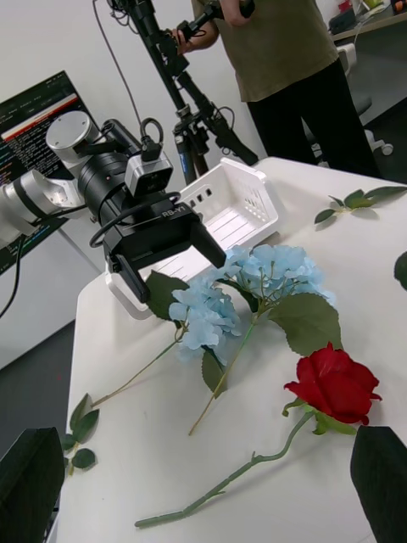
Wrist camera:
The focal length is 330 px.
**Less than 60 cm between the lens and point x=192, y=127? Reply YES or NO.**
NO

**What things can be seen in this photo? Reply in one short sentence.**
There are red and blue flowers, loose leaves, a white basket, a table, a robot arm with a gripper, a screen and a person.

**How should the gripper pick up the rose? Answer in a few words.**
Gently by the stem, avoiding the petals.

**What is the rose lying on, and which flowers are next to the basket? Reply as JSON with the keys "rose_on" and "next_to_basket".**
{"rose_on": "white table", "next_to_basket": "blue flowers"}

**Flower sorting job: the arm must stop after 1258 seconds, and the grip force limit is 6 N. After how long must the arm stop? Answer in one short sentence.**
The arm must stop after 1258 seconds.

